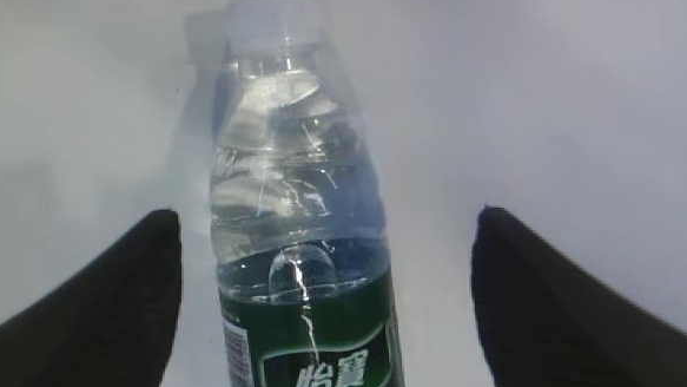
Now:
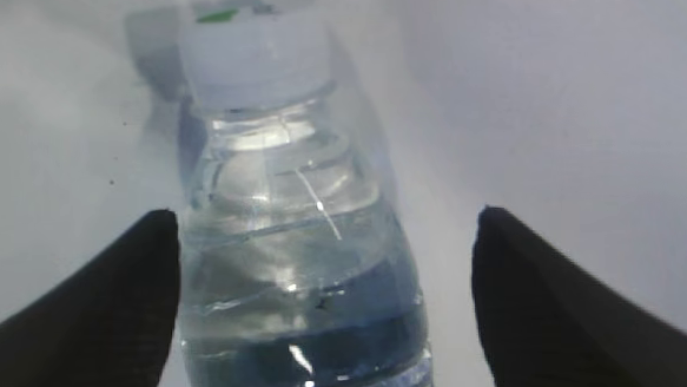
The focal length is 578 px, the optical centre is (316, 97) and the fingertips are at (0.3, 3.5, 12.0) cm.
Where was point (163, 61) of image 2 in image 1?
[207, 48]
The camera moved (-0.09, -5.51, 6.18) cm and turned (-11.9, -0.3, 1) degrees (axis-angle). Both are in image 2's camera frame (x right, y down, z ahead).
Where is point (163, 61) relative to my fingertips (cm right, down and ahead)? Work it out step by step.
In image 1: (207, 48)
Lens distortion: small
Without the rotation = (207, 48) rotated by (11.9, 0.3, -1) degrees = (204, -75)
Parallax in y = -75 - 61 = -136 px
Pixels from centre = -75 - 97 = -172 px
Depth = (focal length × move down - pixels from centre × move ahead) / parallax = (578 × (-5.51) - (-172) × 6.18) / (-136) = (-3184.78 - (-1062.96)) / (-136) = -2121.82 / (-136) = 15.6 cm
Right of the camera = (x - centre x) × depth / focal length = (163 - 316) × 15.6 / 578 = -4.1 cm
Down from the camera = (y - centre y) × depth / focal length = (61 - 97) × 15.6 / 578 = -1.0 cm
From the fingertips = (right, down, depth) - fingertips = (-4.1, -1.0, 15.6) - (0.3, 3.5, 12.0) = (-4.4, -4.5, 3.6) cm
If I closed now, would that point be between the fingertips? no
